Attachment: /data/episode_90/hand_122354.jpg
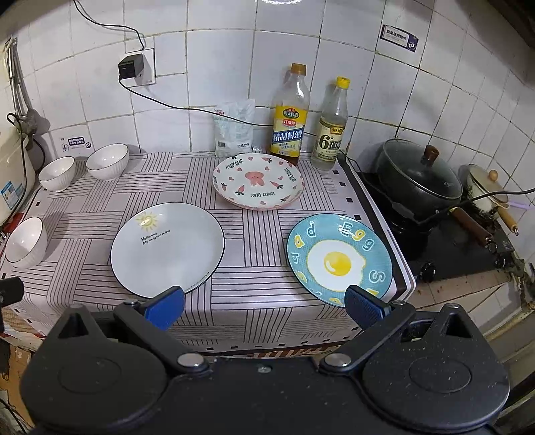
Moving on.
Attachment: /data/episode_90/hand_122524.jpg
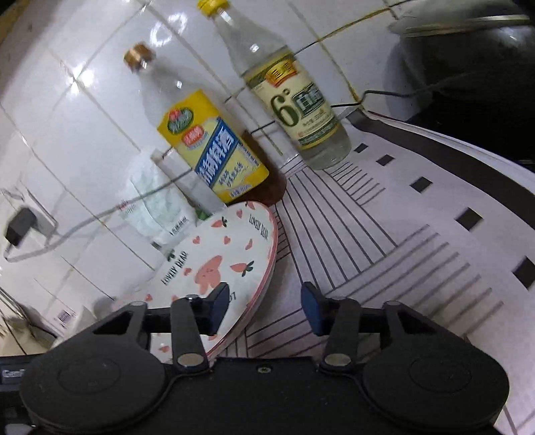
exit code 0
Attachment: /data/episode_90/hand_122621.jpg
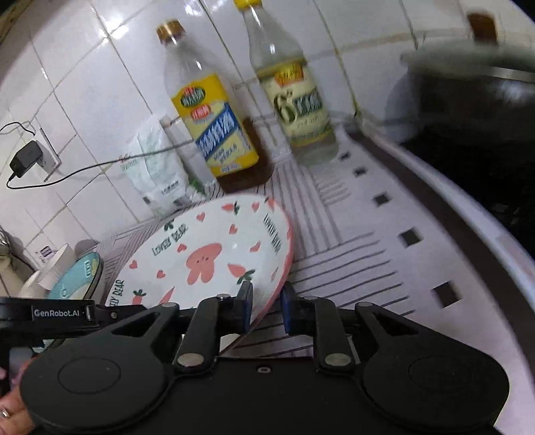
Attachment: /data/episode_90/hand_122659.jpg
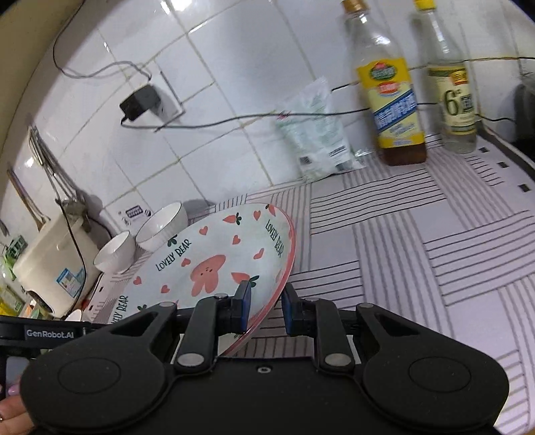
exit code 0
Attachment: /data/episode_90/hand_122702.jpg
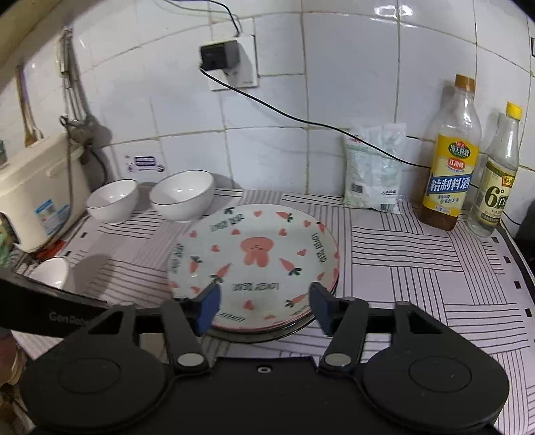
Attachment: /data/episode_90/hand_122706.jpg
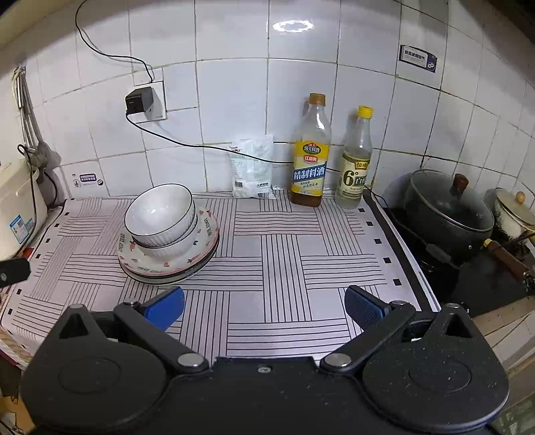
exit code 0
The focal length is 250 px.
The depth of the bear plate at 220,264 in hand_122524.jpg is 26.3 cm.
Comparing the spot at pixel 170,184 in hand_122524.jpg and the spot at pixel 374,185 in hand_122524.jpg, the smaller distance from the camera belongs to the spot at pixel 374,185 in hand_122524.jpg.
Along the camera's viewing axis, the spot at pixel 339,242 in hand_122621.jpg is 19.5 cm out.
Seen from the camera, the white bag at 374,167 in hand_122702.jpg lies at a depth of 35.4 cm.
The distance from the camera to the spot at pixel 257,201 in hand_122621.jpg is 22.2 cm.
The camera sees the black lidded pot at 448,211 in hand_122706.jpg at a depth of 42.8 cm.
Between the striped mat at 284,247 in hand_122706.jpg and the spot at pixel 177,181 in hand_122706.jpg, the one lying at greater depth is the spot at pixel 177,181 in hand_122706.jpg.
